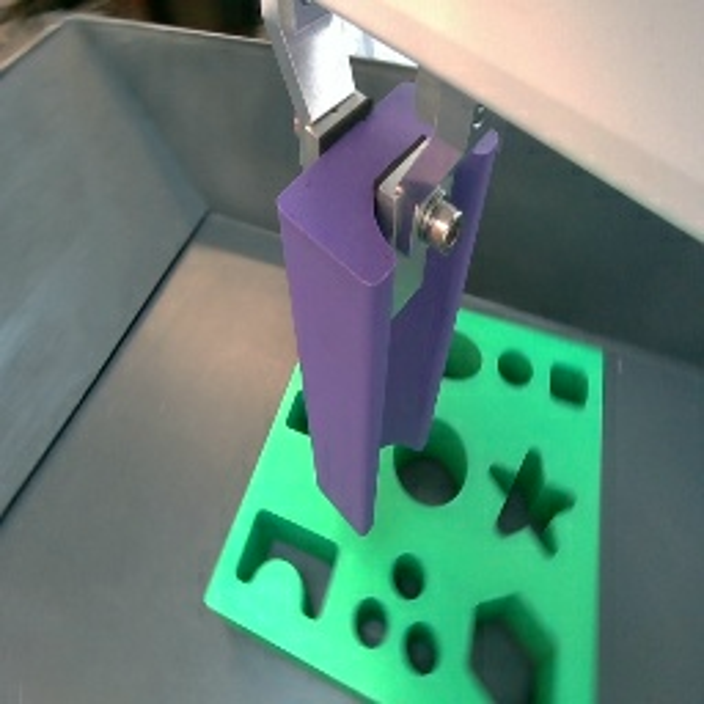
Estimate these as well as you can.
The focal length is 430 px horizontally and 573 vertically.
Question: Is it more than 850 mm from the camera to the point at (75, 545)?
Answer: no

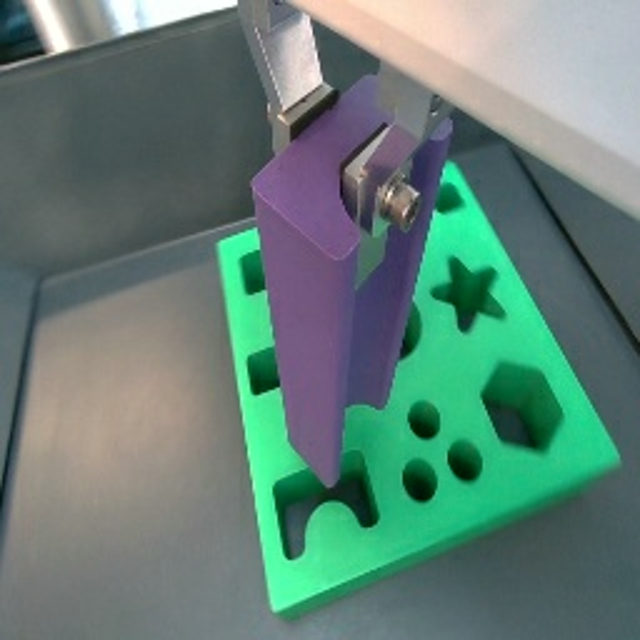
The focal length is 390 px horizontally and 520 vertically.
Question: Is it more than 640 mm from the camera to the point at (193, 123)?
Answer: no

